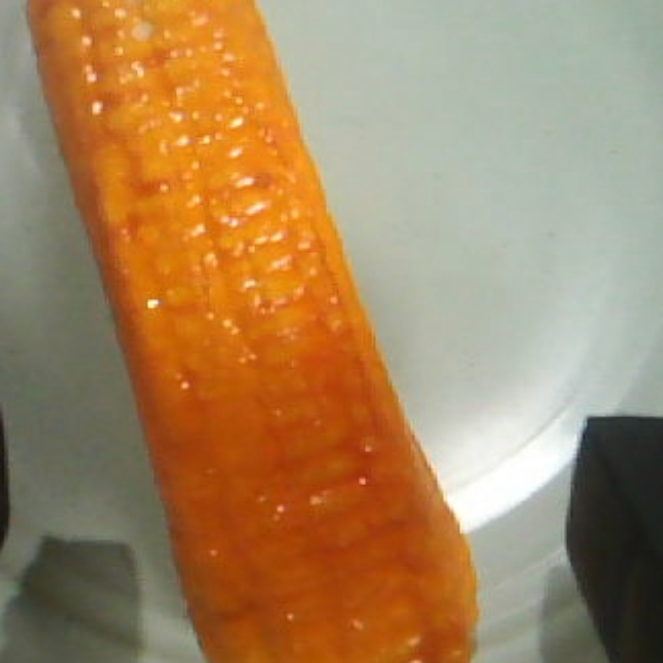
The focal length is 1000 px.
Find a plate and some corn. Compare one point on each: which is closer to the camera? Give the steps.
Plate: pixel (592, 42), depth ≈ 18.8 cm
Corn: pixel (323, 563), depth ≈ 13.7 cm
Comparison: 13.7 < 18.8
Answer: corn
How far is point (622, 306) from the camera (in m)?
0.184
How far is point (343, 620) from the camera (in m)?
0.136
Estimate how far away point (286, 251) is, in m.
0.141
